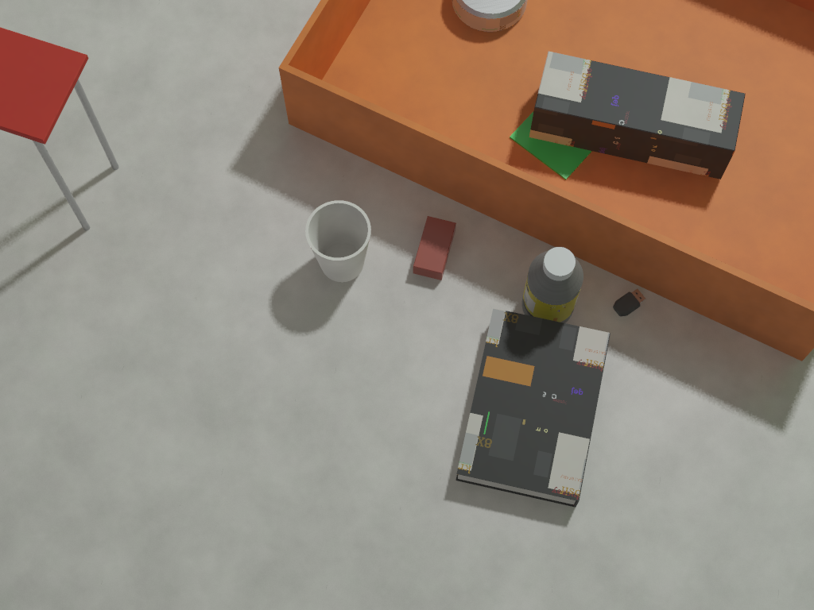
> If I'm looking through this camera, how far away is the plug at 628,303? Give it in m.
Roughly 1.37 metres from the viewpoint.
> Depth to the bottle at 552,285, please. Give it in m.
It's roughly 1.28 metres from the lens.
> Does the book at 533,407 lie beyond 0.5 metres of the camera?
yes
> What's the depth to the surface at 675,182? Give it in m.
I'd say 1.43 metres.
> Which has the larger distance to the camera, the surface at 42,118 or the surface at 657,187?
The surface at 657,187 is farther.
> Give me the range from the camera to the box at 637,115. Give it in m.
1.38 metres, roughly.
